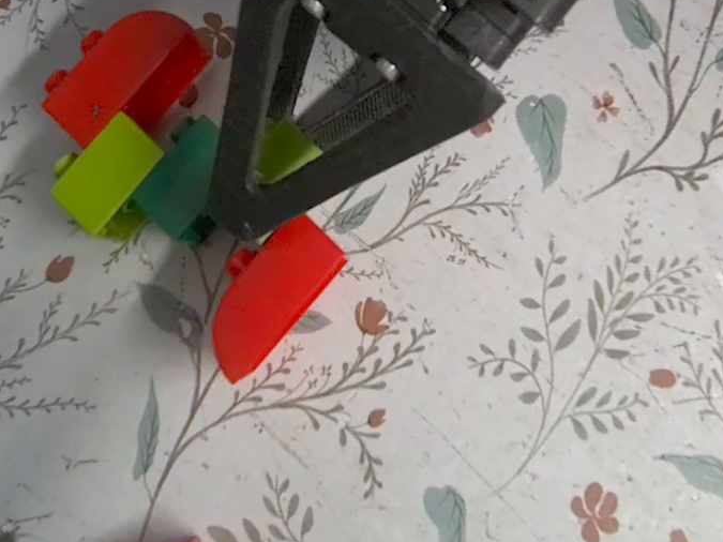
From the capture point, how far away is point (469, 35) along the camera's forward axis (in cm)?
16.3

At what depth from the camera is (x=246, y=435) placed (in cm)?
24.2

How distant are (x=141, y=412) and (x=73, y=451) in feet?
0.076

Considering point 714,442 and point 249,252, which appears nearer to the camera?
point 249,252

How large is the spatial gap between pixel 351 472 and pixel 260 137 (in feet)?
0.361

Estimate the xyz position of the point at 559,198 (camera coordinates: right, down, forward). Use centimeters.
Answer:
(7.2, -2.6, 26.2)

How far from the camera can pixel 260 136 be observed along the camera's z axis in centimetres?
19.0

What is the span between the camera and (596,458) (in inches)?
9.91

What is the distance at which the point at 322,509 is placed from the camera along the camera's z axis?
241 mm

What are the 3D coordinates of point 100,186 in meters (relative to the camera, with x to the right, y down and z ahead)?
(-0.079, -0.025, 0.215)

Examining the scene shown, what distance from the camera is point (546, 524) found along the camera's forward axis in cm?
24.8

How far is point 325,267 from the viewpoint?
0.716 ft

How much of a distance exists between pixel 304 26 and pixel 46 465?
15.2 cm

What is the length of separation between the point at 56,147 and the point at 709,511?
24.9 cm

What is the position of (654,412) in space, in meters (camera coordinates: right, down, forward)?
(0.100, 0.043, 0.256)

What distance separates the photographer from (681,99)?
27.1cm

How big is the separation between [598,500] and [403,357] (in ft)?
0.252

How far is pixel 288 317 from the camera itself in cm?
21.8

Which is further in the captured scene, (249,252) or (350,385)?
(350,385)

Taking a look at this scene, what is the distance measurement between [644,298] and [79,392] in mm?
194
